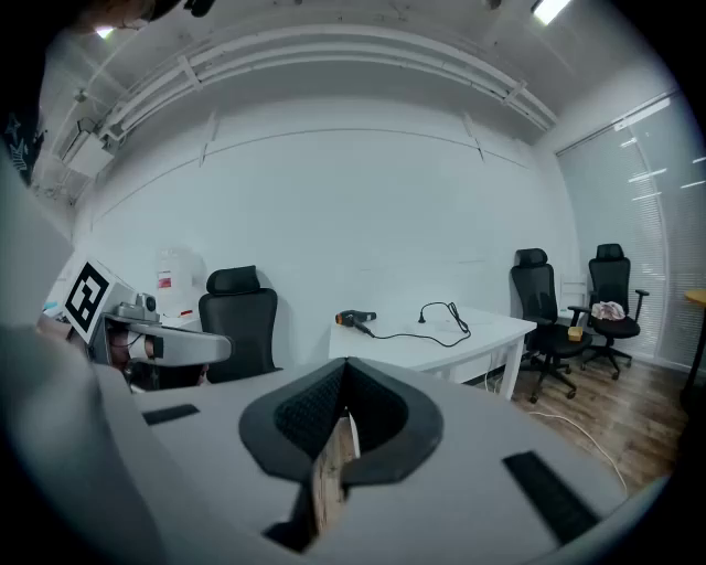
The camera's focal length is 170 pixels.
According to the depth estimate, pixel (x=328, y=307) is 101.8 cm from the camera.
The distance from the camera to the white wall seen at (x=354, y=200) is 102.5 cm.
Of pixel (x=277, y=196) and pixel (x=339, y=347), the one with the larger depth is pixel (x=277, y=196).
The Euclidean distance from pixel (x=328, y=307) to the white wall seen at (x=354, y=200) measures 70.8 cm.
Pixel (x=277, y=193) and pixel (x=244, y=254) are 45.5 cm apart.
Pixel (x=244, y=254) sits 96.9 cm from the camera.
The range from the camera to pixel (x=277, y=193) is 98.1 cm.
